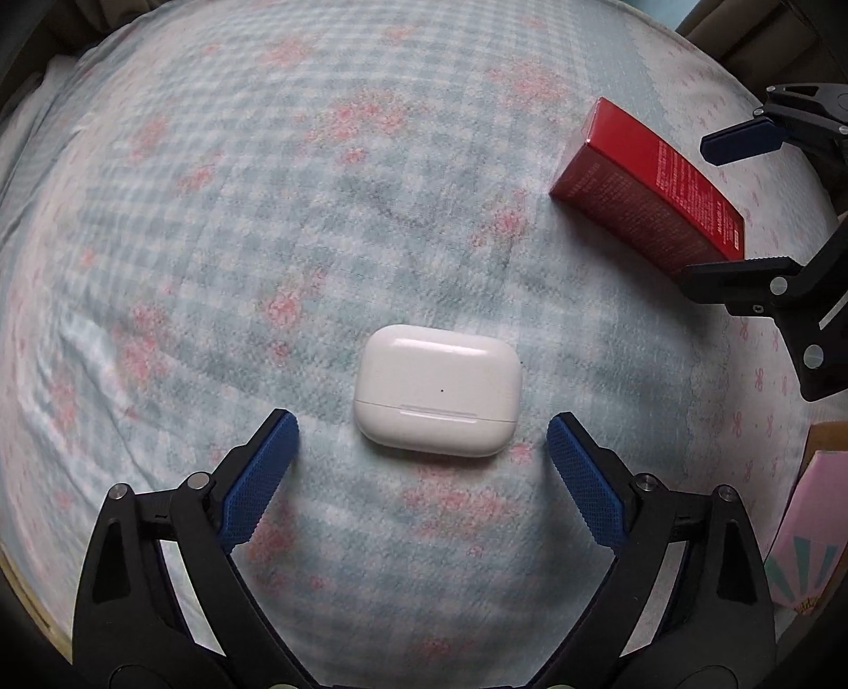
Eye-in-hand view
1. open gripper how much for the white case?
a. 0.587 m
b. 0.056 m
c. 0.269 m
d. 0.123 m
b
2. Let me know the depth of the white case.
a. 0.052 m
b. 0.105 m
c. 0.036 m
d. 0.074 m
b
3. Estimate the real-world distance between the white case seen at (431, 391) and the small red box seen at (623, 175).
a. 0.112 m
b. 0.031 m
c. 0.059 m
a
